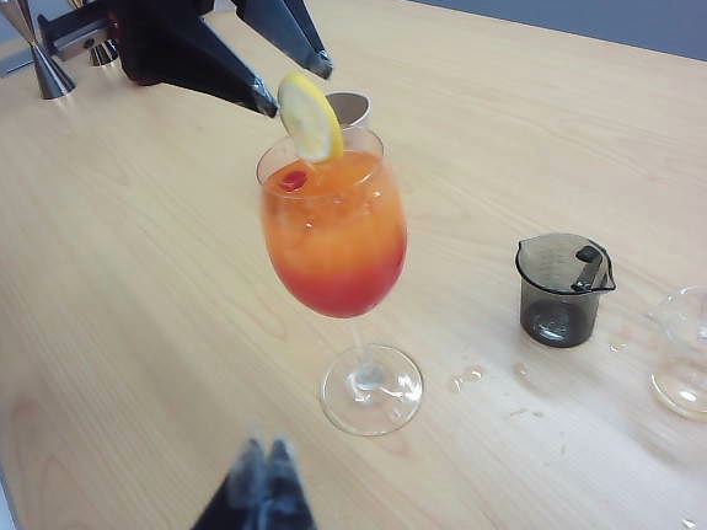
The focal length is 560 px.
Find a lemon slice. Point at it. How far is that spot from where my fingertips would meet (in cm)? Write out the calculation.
Where the fingertips would meet: pixel (268, 450), depth ~ 9.6 cm
Lemon slice: pixel (309, 118), depth ~ 28.9 cm
Forward = object depth - fingertip depth = 28.9 - 9.6 = 19.3 cm
Right of the fingertips ~ 0.3 cm
Down from the fingertips ~ -9.6 cm
Straight-line distance = sqrt(forward**2 + right**2 + down**2) = sqrt(19.3**2 + 0.3**2 + (-9.6)**2) = 21.6 cm
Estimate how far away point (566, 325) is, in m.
0.384
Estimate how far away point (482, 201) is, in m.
0.534
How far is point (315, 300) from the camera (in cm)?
29.3
